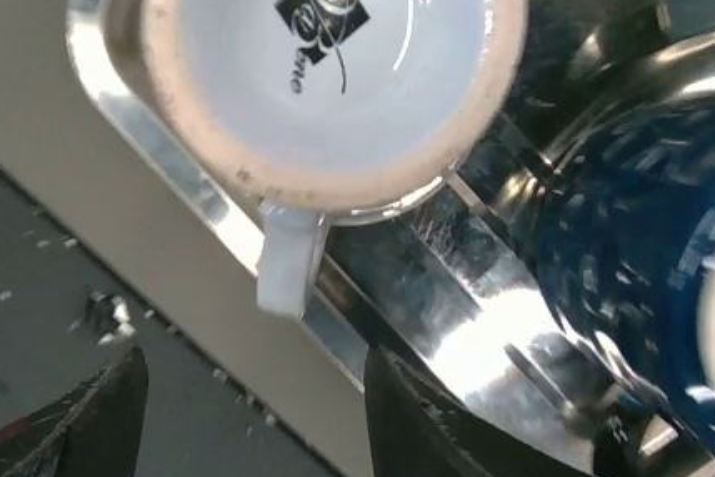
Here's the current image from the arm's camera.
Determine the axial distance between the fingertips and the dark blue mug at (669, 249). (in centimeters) Looks like 0.5 centimeters.
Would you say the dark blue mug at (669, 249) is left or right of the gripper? From what I can see, right.
